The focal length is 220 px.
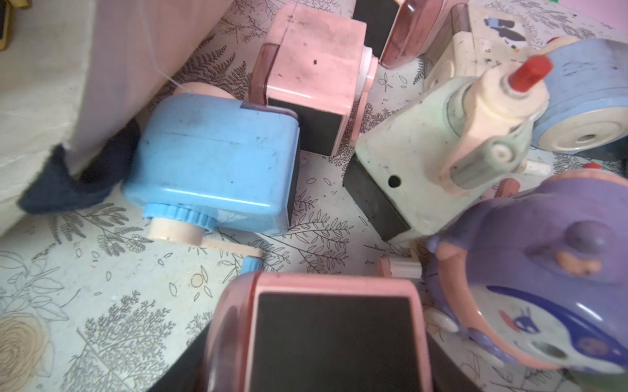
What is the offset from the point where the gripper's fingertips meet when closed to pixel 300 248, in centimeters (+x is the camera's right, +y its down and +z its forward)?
(-0.7, -1.6, 5.1)

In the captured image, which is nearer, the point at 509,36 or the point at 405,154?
the point at 405,154

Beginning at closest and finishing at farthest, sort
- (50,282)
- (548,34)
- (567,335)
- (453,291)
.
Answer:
1. (567,335)
2. (453,291)
3. (50,282)
4. (548,34)

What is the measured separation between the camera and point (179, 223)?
0.330ft

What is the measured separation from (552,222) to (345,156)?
11.6 centimetres

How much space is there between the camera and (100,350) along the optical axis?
0.396ft

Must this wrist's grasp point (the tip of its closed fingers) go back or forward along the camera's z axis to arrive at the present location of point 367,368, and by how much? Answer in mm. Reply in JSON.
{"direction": "back", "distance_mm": 42}

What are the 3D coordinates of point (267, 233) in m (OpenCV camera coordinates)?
(-0.027, 0.024, 0.140)

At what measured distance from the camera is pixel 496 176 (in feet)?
0.233

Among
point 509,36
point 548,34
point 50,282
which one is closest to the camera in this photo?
point 50,282

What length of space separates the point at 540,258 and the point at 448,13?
0.615 feet

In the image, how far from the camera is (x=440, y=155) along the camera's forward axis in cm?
10.5

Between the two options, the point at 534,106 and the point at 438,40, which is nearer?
the point at 534,106

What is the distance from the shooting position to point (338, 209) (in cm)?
15.7

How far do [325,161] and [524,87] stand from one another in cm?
11.2

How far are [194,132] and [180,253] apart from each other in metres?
0.079

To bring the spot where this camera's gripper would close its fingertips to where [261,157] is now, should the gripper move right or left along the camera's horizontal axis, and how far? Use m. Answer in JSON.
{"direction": "left", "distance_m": 0.023}

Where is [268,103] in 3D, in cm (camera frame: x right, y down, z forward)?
(-2.4, -4.9, 12.8)

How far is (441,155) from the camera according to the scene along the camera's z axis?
0.344ft

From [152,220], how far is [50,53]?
0.648ft

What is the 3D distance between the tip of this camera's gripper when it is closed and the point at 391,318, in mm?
47

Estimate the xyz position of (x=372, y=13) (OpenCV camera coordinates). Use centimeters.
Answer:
(5.2, -14.1, 18.4)

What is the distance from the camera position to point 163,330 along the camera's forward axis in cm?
12.6

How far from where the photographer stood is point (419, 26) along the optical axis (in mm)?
175

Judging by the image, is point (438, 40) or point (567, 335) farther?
point (438, 40)

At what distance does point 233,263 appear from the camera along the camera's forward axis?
14.1 cm

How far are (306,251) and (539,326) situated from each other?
109 mm
